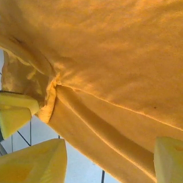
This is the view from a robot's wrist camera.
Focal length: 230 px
The t-shirt located at x=179, y=29 — how far ahead of the fingertips along the approach axis? In cm, please.
9.1 cm
Looking at the wrist camera feed, what's the up/down separation between the t-shirt located at x=179, y=29 and the gripper's pointing line? In cm, please.
Up by 2.3 cm
I need to center on the t-shirt located at x=179, y=29. Shift left or right?
Right
